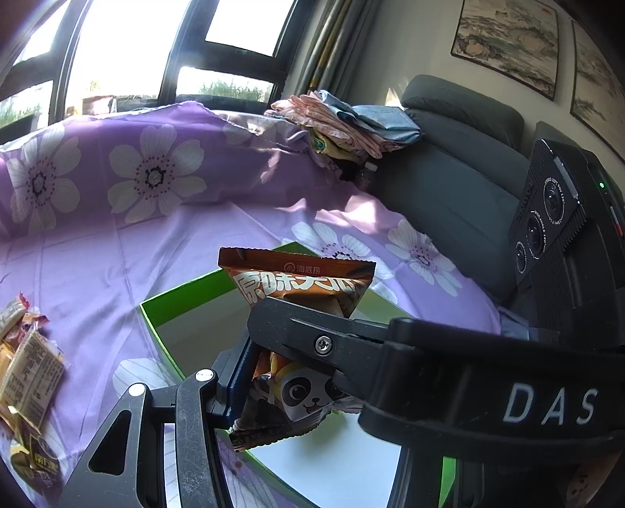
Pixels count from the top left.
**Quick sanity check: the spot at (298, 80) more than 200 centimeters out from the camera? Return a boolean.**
false

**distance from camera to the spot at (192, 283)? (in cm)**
around 20 centimeters

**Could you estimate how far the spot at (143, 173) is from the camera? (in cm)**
around 40 centimeters

